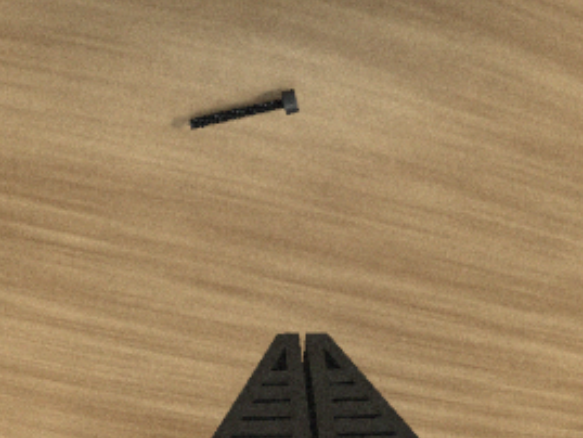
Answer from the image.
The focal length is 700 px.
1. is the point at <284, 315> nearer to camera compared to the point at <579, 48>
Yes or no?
No
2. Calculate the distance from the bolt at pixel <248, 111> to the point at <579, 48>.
83 millimetres or so.
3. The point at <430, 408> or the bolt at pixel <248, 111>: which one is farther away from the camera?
The point at <430, 408>, I'd say.
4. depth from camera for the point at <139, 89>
That's 163 millimetres.
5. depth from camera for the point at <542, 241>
Approximately 197 millimetres.
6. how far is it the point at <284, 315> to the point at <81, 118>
85 millimetres or so.
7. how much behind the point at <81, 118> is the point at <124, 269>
30 millimetres behind.
